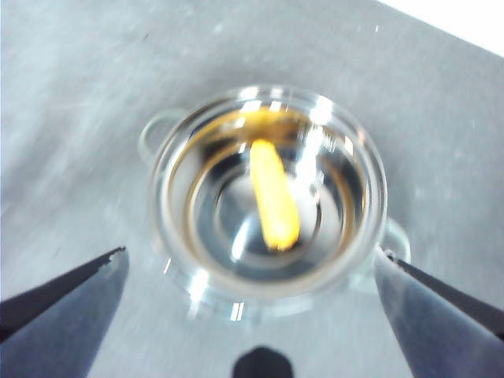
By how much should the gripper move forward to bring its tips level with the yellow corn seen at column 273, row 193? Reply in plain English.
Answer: Along the tool axis, the yellow corn seen at column 273, row 193 sits beyond the tool tip by 24.5 cm.
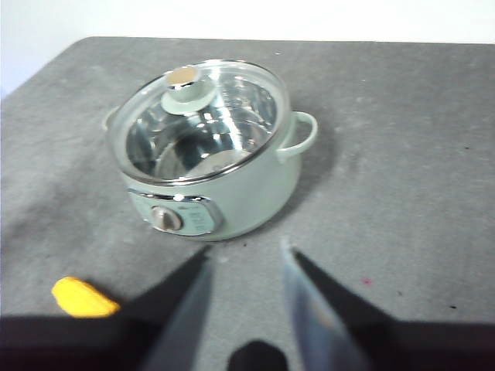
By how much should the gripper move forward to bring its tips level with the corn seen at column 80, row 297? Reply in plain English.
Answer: Along the tool axis, the corn seen at column 80, row 297 sits beyond the tool tip by 23.6 cm.
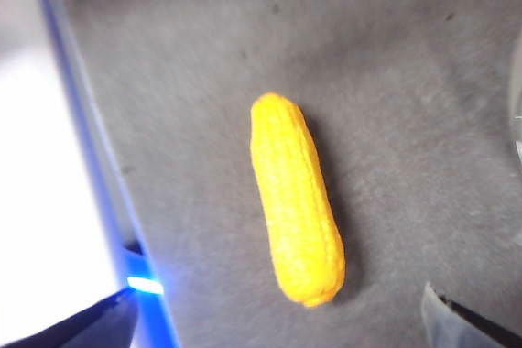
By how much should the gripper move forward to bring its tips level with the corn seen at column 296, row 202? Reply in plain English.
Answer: Along the tool axis, the corn seen at column 296, row 202 sits beyond the tool tip by 10.2 cm.
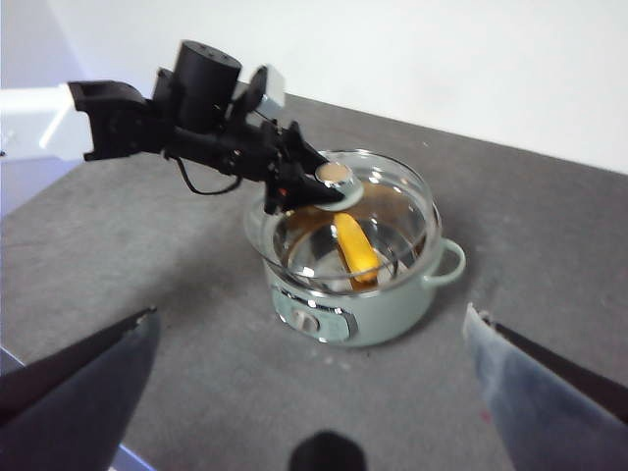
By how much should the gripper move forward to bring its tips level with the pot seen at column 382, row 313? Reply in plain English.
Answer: Along the tool axis, the pot seen at column 382, row 313 sits beyond the tool tip by 34.2 cm.
